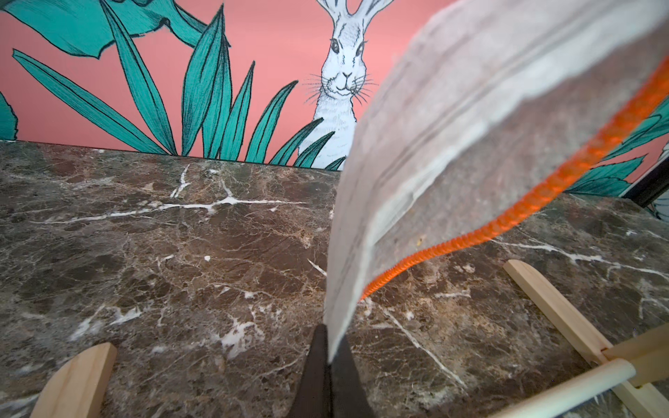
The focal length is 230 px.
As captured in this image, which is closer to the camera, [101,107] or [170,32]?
[170,32]

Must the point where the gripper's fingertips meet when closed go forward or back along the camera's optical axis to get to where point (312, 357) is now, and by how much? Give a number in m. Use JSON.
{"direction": "back", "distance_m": 0.020}

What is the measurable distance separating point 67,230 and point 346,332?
0.302 m

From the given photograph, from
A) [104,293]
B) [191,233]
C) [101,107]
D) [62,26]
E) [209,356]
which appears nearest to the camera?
[209,356]

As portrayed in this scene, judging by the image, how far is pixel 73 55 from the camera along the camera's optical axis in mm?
304

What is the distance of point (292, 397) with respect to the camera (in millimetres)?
172

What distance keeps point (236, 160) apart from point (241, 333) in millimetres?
284

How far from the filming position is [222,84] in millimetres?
335

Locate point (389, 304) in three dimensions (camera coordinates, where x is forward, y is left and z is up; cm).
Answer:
(23.6, -6.2, -9.6)

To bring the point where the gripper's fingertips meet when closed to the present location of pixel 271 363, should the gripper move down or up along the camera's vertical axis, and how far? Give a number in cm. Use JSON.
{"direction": "down", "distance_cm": 6.9}

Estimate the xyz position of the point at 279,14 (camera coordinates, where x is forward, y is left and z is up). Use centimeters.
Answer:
(29.8, 6.2, 22.4)

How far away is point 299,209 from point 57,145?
36.4cm

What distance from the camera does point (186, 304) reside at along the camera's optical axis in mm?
208

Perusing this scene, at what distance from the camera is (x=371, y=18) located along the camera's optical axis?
30.3cm

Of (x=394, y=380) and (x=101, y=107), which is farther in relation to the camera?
(x=101, y=107)

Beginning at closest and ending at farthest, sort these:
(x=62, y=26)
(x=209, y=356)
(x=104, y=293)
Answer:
(x=209, y=356)
(x=104, y=293)
(x=62, y=26)

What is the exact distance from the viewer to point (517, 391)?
0.643ft

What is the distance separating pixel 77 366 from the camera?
15.8cm

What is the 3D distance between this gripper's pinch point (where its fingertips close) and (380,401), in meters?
0.129

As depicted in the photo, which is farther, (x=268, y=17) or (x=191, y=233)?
(x=268, y=17)

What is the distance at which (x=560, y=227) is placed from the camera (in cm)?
37.0

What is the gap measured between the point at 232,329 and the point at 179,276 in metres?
0.076

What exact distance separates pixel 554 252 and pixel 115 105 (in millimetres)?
657

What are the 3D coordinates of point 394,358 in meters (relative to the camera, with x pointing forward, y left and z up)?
(0.201, -0.056, -0.125)

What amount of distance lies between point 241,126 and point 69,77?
0.226m

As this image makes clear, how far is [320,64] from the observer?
0.330 metres

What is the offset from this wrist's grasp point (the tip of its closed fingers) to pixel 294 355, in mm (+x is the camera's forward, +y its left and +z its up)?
(97, 28, -66)
